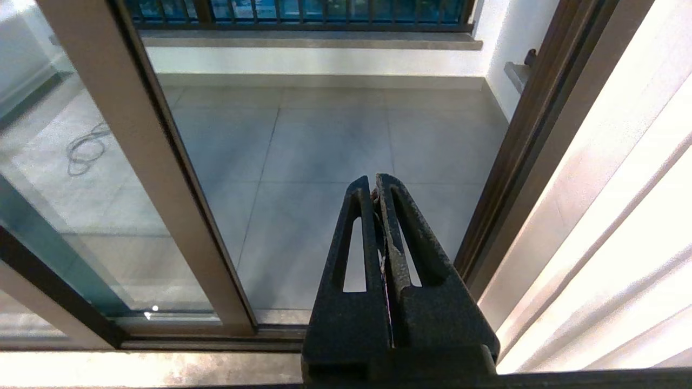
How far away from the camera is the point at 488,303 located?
0.801 metres
